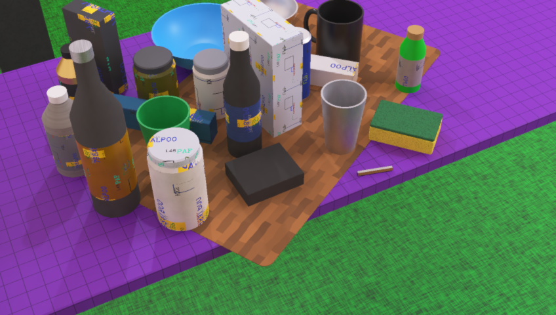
Q1. The bottle at column 242, row 100 is how far from the camera? Answer in cm. Round it.
A1. About 114 cm.

Q2. I'd like the distance from the camera to the sponge at column 405, row 126. Answer in cm. Round it.
A2. Roughly 124 cm from the viewpoint.

Q3. What's the straight distance from the bottle at column 242, row 100 over to the box at column 101, row 39? Answer in cm. Round it.
A3. Estimated: 30 cm.

Q4. distance from camera to point column 273, row 125? Answer in cm. Round it.
A4. 125 cm, roughly.

Q5. Compare the depth of point column 197, row 110 and point column 197, row 143. Which is farther?
A5. Point column 197, row 110, it's more distant.

